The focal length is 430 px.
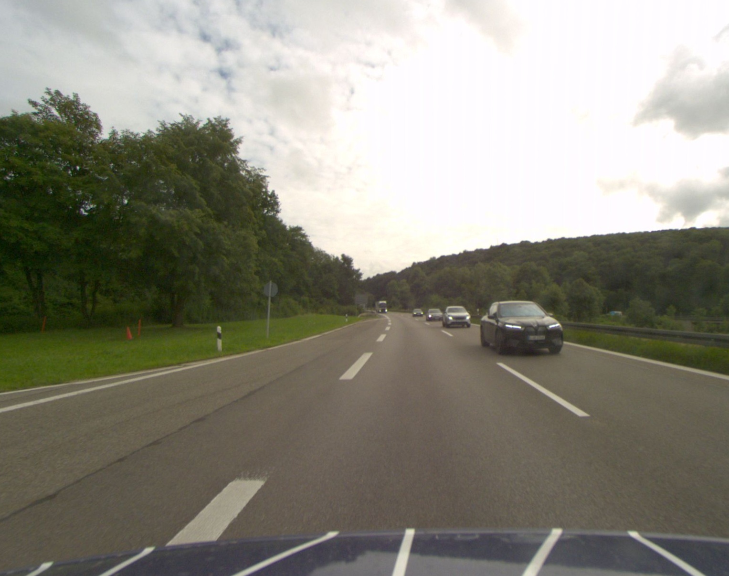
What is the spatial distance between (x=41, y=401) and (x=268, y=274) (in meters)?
36.8

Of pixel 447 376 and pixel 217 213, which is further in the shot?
pixel 217 213

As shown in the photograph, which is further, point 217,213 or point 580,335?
point 217,213

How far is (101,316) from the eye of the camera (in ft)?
115

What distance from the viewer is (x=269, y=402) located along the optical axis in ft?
26.8

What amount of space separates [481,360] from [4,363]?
15543 mm

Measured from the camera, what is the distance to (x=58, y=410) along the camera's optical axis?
27.0 feet

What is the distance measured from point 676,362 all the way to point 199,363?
13869 mm

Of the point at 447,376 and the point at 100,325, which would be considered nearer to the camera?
the point at 447,376

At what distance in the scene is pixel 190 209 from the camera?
2915 centimetres

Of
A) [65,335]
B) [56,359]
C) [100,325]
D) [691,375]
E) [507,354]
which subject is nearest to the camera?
[691,375]

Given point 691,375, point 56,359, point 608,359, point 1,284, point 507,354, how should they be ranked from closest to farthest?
point 691,375
point 608,359
point 507,354
point 56,359
point 1,284

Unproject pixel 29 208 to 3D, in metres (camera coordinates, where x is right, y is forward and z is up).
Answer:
(-19.22, 28.02, 4.49)

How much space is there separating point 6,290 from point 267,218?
26.6 metres

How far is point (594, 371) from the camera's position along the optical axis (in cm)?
988

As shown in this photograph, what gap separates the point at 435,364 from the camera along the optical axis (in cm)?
1250

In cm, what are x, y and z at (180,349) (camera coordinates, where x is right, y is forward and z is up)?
(-707, 1787, -246)

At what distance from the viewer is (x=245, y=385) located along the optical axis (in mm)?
10135

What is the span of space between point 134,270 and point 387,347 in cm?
2533

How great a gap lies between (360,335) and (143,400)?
63.0 ft

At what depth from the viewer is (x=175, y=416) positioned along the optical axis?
24.2 ft

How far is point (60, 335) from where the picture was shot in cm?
2723

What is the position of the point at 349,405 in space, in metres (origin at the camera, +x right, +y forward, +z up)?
(-0.22, 7.63, -2.07)
